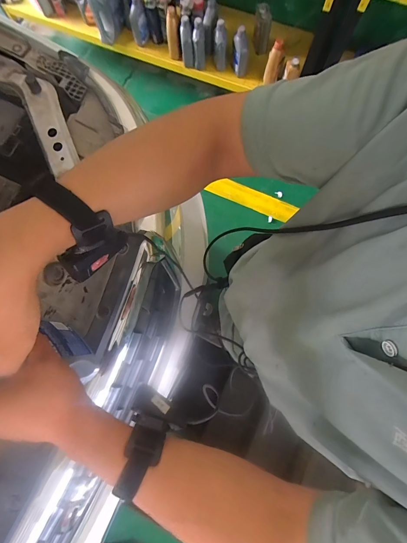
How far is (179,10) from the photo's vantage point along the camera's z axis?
55.45 inches

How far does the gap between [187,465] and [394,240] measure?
27.6 centimetres

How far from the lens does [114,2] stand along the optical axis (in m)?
1.451

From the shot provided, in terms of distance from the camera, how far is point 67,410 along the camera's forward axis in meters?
0.266

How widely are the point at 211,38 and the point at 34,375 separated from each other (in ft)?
5.905

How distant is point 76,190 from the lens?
227 mm

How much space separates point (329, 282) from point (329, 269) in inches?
0.52

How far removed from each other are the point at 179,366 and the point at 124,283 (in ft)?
1.140

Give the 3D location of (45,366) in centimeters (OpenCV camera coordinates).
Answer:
(-16.4, 9.9, 27.8)

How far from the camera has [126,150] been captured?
0.806ft

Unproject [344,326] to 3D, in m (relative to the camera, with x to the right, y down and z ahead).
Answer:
(0.123, 0.048, 0.235)

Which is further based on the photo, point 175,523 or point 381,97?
point 175,523

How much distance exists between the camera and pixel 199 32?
1.389 metres

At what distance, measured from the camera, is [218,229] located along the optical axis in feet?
2.847

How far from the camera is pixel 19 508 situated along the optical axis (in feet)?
1.352

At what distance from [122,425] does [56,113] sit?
61.1 centimetres

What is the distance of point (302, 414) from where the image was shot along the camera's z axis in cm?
35.1

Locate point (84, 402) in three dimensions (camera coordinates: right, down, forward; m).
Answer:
(-0.126, 0.138, 0.284)

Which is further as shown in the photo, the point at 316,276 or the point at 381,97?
the point at 316,276

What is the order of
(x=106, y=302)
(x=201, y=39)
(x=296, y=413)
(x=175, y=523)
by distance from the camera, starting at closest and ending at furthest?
(x=175, y=523)
(x=296, y=413)
(x=106, y=302)
(x=201, y=39)

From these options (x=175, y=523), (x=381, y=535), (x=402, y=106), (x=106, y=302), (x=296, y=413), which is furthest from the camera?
(x=106, y=302)

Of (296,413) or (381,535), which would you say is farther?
(296,413)

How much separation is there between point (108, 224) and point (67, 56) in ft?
1.977
